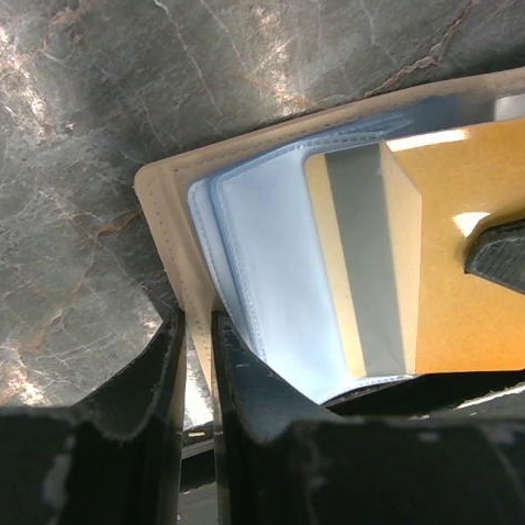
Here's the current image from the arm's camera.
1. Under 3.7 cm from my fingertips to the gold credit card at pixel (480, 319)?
no
